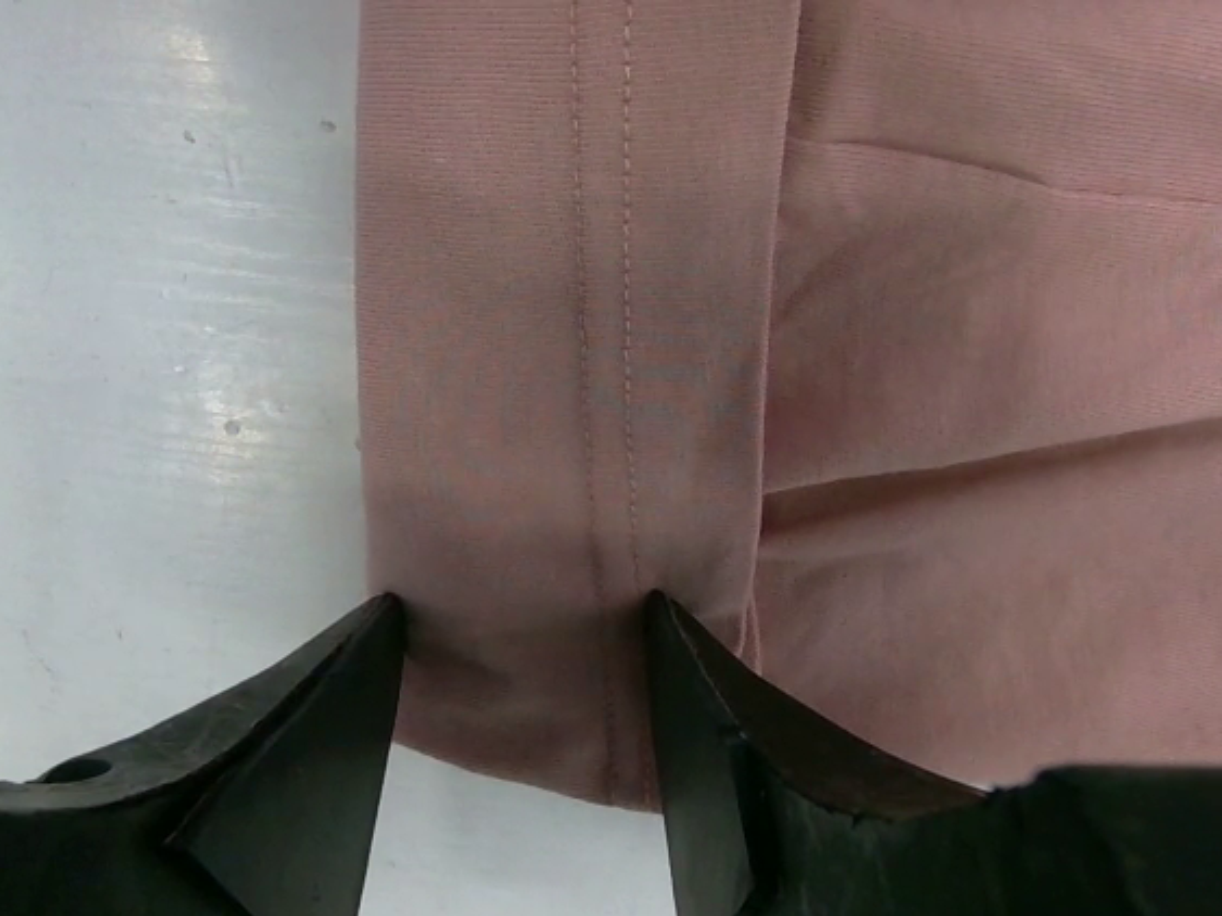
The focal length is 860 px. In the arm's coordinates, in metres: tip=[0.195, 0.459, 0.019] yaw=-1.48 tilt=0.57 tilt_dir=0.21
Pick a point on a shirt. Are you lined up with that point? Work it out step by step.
Shirt: at (882, 326)
Where the gripper would land: (521, 622)
Error right in the image ~ 0.057 m
Error up in the image ~ 0.051 m
Image right, in the arm's axes = (cos(yaw), sin(yaw)) = (cos(-1.48), sin(-1.48)) = (0.091, -0.996)
Image up, in the arm's axes = (-sin(yaw), cos(yaw)) = (0.996, 0.091)
Move = error right * image right + error up * image up = 0.057 * (0.091, -0.996) + 0.051 * (0.996, 0.091) = (0.056, -0.052) m
New position = tip + move = (0.195, 0.459) + (0.056, -0.052) = (0.251, 0.407) m
Length of the move = sqrt(0.056**2 + (-0.052)**2) = 0.076 m
Lined up (within 0.02 m)? 0.076 >= 0.02, so no
